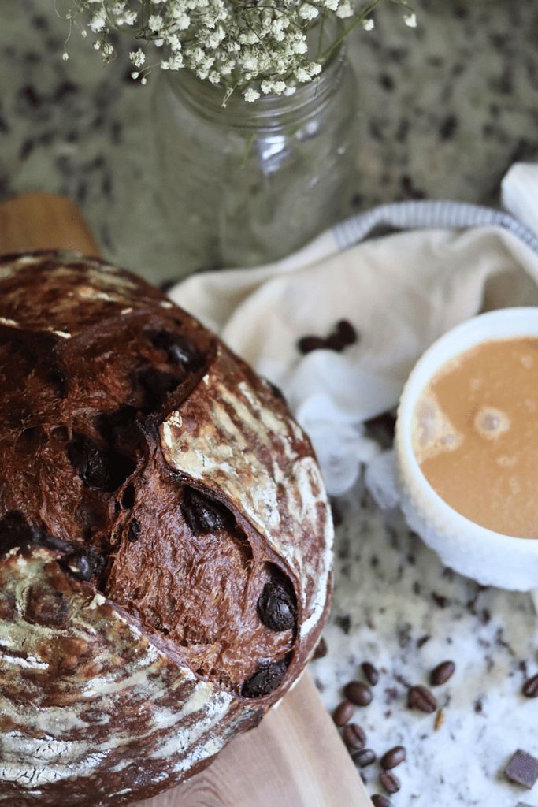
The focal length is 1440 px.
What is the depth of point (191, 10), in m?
0.55
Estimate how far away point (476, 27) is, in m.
0.76
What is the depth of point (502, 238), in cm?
69.4
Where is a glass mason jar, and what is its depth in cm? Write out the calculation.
Pixel: (254, 166)
Edge pixels: (165, 213), (355, 113)
Apparent size = √((355 - 165)² + (213 - 113)²) = 215 px
Real size ≈ 10.3 cm
Distance from the camera = focal length × real size / apparent size = 1440 × 10.3 / 215 = 69.0 cm
